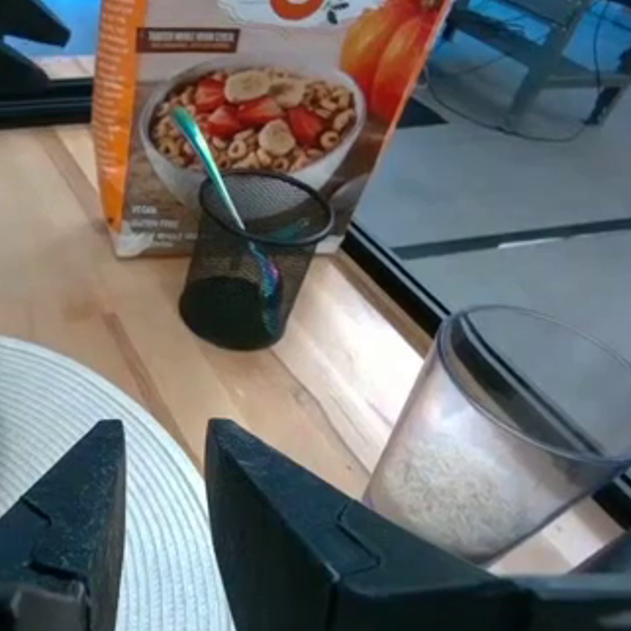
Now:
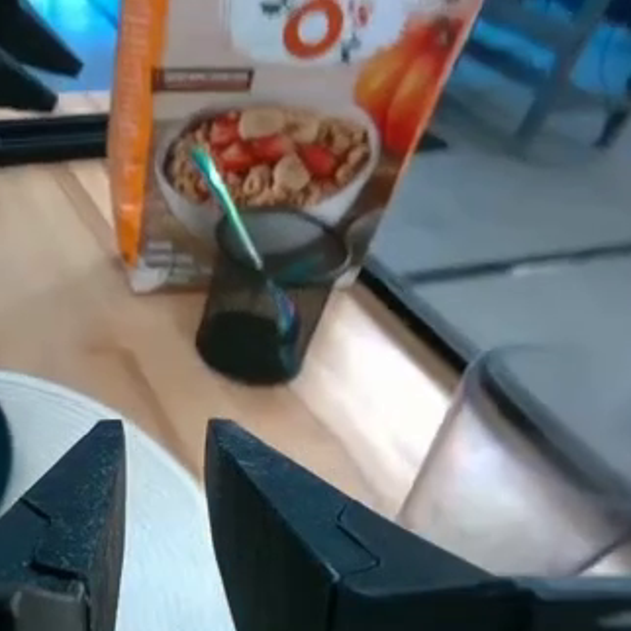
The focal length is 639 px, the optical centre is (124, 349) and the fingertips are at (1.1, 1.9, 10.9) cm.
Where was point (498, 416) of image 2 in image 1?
[470, 378]
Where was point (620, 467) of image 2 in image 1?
[585, 423]
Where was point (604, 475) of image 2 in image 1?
[570, 431]
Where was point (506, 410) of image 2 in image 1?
[477, 372]
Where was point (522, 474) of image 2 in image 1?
[491, 433]
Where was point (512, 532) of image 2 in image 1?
[479, 488]
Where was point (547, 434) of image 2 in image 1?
[518, 394]
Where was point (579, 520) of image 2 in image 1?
[544, 475]
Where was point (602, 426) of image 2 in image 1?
[571, 384]
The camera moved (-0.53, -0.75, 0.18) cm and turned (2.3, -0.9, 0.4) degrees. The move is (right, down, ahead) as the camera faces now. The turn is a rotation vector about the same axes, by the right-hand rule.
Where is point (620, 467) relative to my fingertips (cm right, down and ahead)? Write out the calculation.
Match in image 1: (585, 423)
Lens distortion: small
Corrected for the turn = (585, 423) rotated by (-2.3, 0.9, -0.4) degrees = (604, 447)
Parallax in y = 447 - 467 = -20 px
Pixels from centre = 447 - 349 = 98 px
Depth = (focal length * move down - pixels from centre * move ahead) / parallax = (639 * (-0.75) - 98 * 0.18) / (-20) = (-479.25 - 17.64) / (-20) = -496.89 / (-20) = 24.8 cm
Right of the camera: about 19.5 cm
Down from the camera: about 4.7 cm
Offset = (right, down, depth) - fingertips = (19.5, 4.7, 24.8) - (1.1, 1.9, 10.9) = (18.4, 2.8, 13.9) cm
Between the fingers? no
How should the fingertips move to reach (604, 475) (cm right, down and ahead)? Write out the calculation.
Match in image 1: (570, 431)
Lens distortion: small
Corrected for the turn = (570, 431) rotated by (-2.3, 0.9, -0.4) degrees = (588, 455)
Parallax in y = 455 - 475 = -20 px
Pixels from centre = 455 - 349 = 106 px
Depth = (focal length * move down - pixels from centre * move ahead) / parallax = (639 * (-0.75) - 106 * 0.18) / (-20) = (-479.25 - 19.08) / (-20) = -498.33 / (-20) = 24.9 cm
Right of the camera: about 19.0 cm
Down from the camera: about 5.0 cm
Offset = (right, down, depth) - fingertips = (19.0, 5.0, 24.9) - (1.1, 1.9, 10.9) = (17.9, 3.1, 14.0) cm
Between the fingers? no
